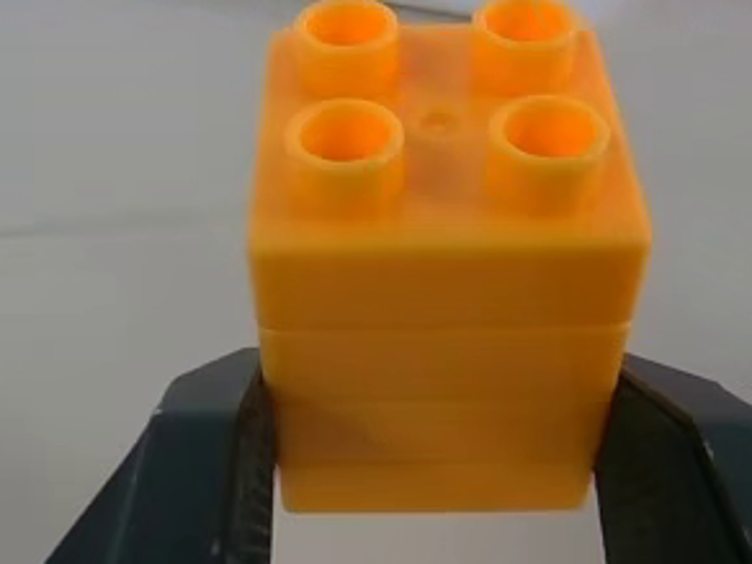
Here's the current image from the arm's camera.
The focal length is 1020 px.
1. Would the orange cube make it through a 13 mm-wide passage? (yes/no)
no
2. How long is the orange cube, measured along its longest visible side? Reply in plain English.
End to end, the orange cube spans about 47 mm.
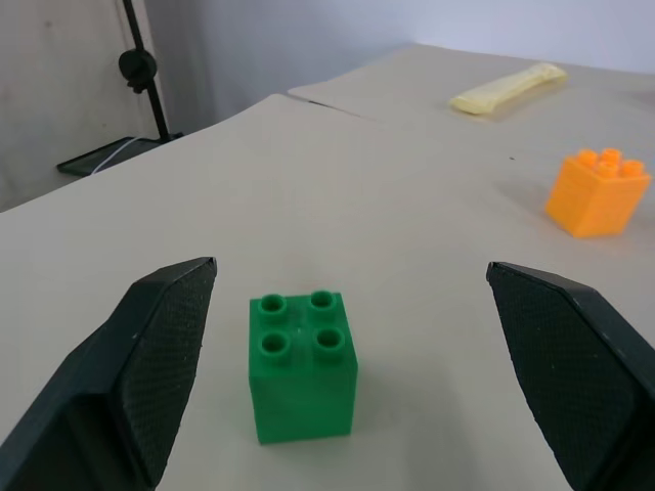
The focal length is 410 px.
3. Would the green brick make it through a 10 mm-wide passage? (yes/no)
no
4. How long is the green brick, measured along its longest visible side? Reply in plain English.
End to end, the green brick spans about 47 mm.
